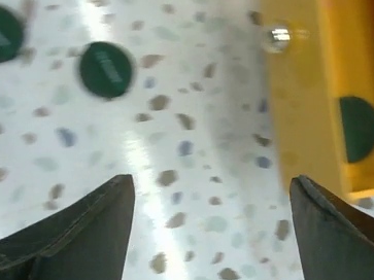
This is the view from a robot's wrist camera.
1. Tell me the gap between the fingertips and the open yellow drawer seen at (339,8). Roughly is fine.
Distance is 24 cm.
